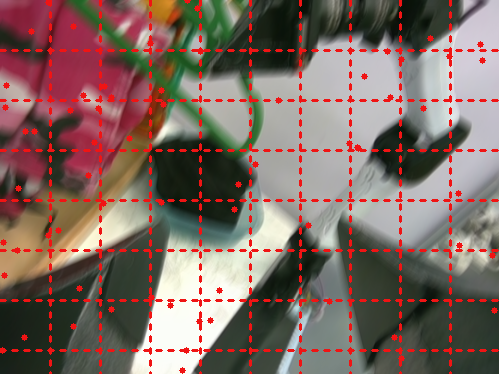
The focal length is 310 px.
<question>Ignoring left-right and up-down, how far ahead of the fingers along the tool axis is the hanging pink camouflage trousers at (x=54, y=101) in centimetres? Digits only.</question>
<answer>20.5</answer>
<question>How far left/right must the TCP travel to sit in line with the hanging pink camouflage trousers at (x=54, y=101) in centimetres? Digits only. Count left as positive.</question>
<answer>+21.7</answer>
